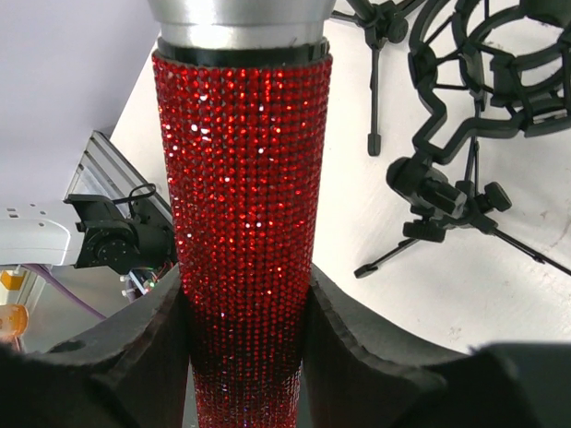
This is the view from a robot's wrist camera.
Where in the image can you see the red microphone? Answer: (243, 180)
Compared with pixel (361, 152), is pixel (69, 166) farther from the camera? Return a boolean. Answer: true
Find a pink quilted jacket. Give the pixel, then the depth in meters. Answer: pink quilted jacket not found
